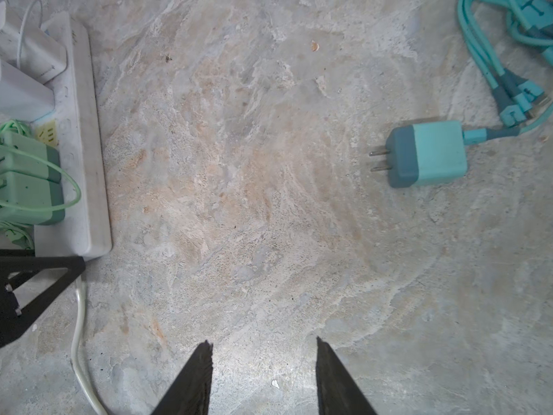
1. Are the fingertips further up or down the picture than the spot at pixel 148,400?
Up.
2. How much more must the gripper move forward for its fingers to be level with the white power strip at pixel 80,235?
16.0cm.
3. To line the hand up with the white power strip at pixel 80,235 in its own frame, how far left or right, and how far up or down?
19.4cm to the left / 3.6cm down.
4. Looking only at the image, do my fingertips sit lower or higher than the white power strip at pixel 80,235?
Lower.
